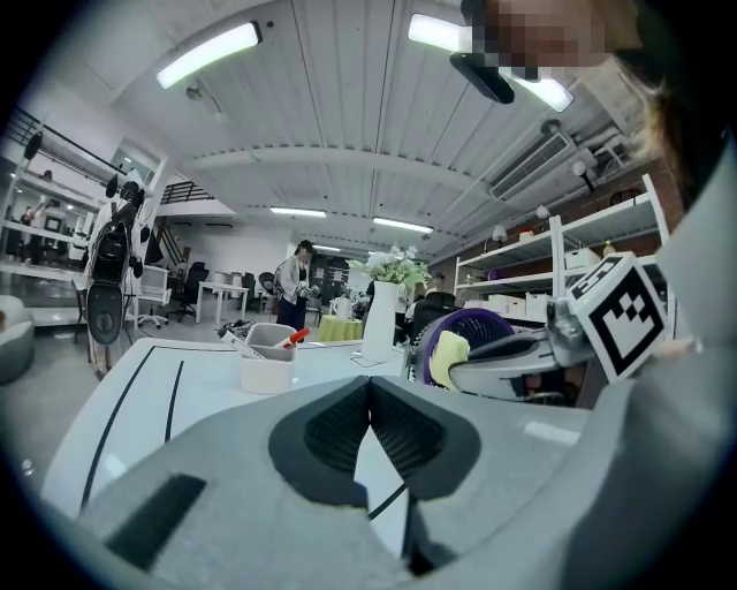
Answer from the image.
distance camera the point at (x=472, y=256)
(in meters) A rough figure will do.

3.67 m from the camera.

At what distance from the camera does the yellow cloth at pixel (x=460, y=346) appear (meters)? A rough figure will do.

Approximately 0.17 m.

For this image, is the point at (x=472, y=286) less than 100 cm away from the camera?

no

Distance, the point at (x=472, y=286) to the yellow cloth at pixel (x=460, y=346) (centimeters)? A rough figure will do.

Roughly 284 cm.

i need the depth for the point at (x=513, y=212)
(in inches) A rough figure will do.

It's 96 in away.

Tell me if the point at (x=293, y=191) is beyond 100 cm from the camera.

yes

